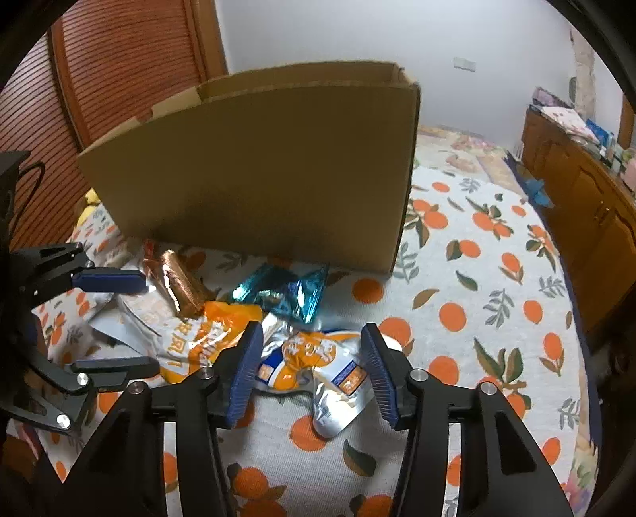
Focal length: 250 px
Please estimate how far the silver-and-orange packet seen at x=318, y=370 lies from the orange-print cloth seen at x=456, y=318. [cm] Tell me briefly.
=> Best guess: 9.7 centimeters.
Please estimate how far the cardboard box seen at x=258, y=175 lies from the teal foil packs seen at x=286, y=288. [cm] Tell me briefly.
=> Best guess: 6.9 centimeters.
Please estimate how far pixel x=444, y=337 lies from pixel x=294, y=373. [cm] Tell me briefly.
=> Best guess: 9.3 centimeters.
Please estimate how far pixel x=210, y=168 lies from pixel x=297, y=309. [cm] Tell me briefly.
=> Best guess: 9.8 centimeters.
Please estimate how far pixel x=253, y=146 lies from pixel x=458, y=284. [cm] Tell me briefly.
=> Best guess: 16.0 centimeters.
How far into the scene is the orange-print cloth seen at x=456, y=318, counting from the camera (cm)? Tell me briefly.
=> Maybe 13.7 centimeters.
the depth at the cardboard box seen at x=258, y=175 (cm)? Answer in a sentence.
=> The cardboard box seen at x=258, y=175 sits about 12.6 centimeters away.
